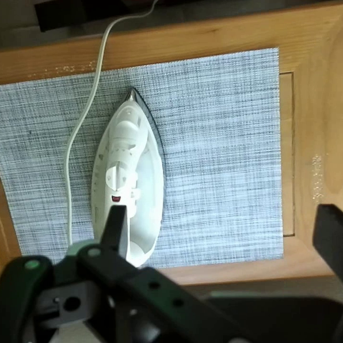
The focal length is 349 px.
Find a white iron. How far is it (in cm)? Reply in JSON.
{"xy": [123, 157], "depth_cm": 43.1}
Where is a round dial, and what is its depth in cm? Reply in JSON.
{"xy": [116, 176], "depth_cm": 42.1}
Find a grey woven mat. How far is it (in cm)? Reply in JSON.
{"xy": [221, 142], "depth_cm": 52.9}
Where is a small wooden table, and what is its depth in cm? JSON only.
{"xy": [325, 119], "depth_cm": 50.9}
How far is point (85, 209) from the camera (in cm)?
57.9
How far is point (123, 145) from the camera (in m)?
0.44
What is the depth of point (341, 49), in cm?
48.1
